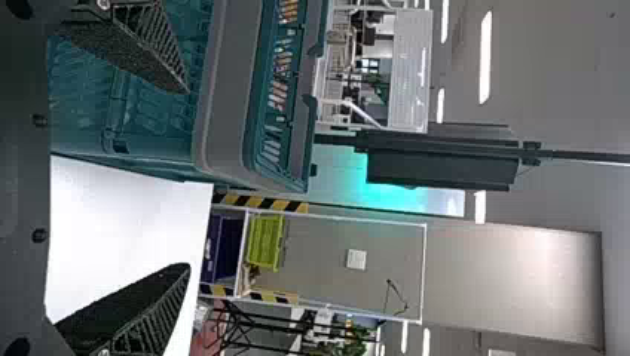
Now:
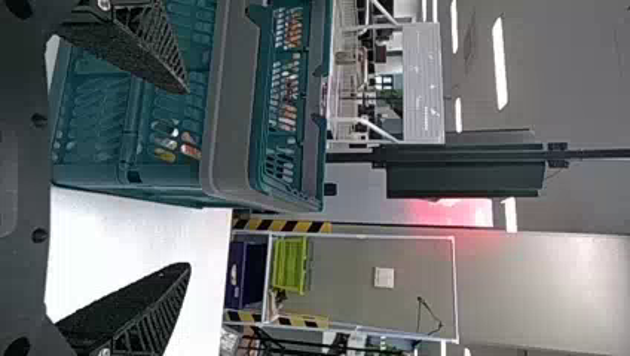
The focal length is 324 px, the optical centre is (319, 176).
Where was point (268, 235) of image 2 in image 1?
[244, 211]
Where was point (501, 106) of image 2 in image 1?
[483, 99]
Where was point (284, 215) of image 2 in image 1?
[262, 192]
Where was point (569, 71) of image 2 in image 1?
[550, 73]
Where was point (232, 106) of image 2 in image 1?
[229, 81]
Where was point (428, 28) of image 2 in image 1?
[421, 16]
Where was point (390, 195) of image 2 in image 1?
[370, 180]
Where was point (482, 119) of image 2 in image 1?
[463, 111]
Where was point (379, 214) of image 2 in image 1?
[355, 197]
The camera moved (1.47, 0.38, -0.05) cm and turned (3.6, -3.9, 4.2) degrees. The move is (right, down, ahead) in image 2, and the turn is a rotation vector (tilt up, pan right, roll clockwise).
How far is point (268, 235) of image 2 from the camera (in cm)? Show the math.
Match in image 1: (244, 211)
Lens distortion: small
With the camera's turn undone = (244, 211) rotated by (-3.6, 3.9, -4.2) degrees = (270, 236)
Disparity in x = 270 - 268 = 2 px, too small to triangulate
Estimated depth: about 202.6 cm
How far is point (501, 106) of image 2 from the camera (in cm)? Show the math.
Match in image 1: (483, 99)
Lens distortion: small
With the camera's turn undone = (483, 99) rotated by (-3.6, 3.9, -4.2) degrees = (504, 105)
Disparity in x = 504 - 501 = 3 px, too small to triangulate
Estimated depth: about 416.3 cm
